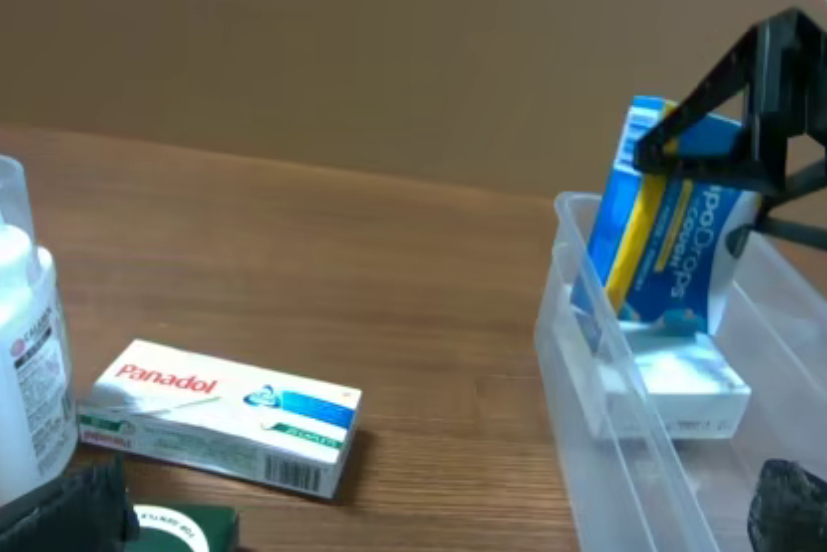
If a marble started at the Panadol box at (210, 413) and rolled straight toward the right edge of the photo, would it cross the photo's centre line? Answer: yes
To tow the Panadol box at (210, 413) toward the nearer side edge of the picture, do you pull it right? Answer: no
